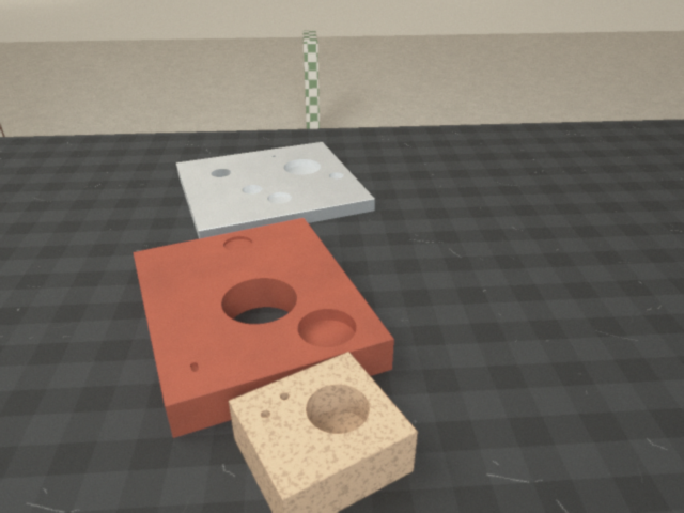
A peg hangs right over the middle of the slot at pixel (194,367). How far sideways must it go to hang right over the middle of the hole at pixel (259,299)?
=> 7.3 cm
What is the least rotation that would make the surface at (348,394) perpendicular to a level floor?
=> 0°
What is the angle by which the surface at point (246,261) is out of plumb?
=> 90°
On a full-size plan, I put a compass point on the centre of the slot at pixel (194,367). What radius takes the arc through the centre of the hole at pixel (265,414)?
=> 6.3 cm
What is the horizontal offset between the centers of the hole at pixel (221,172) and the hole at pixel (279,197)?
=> 8.9 cm
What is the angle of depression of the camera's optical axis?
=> 33°
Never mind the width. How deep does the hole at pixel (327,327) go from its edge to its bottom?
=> 1.0 cm
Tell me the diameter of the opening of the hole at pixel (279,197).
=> 2.4 cm
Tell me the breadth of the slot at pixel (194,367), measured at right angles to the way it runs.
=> 0.4 cm
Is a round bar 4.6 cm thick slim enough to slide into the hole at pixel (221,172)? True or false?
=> false
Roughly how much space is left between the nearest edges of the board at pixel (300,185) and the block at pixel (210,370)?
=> 3.4 cm
